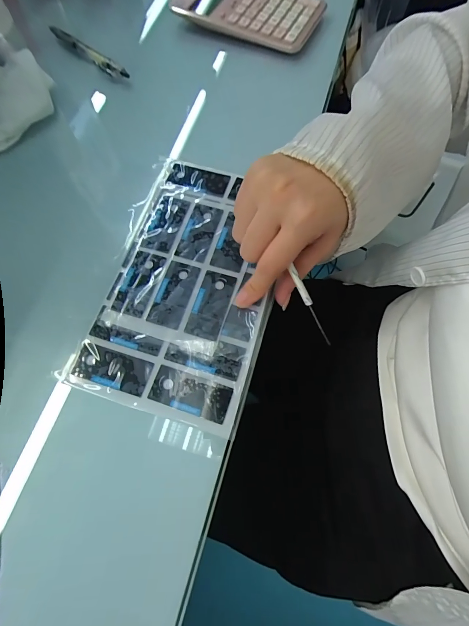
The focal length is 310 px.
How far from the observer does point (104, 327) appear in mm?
247

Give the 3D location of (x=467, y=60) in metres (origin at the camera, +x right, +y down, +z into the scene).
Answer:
(0.190, -0.206, 0.259)

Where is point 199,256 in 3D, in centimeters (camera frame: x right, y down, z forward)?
(-3.1, -5.0, 27.2)

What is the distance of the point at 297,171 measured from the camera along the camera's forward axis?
8.21 inches

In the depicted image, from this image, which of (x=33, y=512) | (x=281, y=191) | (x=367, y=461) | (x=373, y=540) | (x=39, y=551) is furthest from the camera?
(x=33, y=512)

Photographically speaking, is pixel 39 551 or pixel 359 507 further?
pixel 39 551

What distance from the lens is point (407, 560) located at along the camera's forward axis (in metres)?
0.32

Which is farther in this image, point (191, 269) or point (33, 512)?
point (33, 512)

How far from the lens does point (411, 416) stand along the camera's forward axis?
10.29 inches

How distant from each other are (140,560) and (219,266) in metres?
0.69

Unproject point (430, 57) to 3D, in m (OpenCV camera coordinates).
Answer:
(0.156, -0.203, 0.252)

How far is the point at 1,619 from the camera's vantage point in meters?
0.50

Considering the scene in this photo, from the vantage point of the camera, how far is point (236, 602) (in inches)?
30.54

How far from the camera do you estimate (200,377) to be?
0.23m

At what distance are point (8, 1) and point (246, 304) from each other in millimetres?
618

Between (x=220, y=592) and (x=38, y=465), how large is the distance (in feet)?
1.90

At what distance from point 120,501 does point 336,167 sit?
2.735ft

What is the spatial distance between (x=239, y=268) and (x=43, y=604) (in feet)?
2.32

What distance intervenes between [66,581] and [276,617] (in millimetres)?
546

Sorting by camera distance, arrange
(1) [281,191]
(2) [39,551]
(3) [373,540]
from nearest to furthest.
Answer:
(1) [281,191] < (3) [373,540] < (2) [39,551]

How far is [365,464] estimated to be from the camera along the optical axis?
16.06 inches

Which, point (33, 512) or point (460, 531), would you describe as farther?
point (33, 512)

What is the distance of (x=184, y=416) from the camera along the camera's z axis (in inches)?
8.69
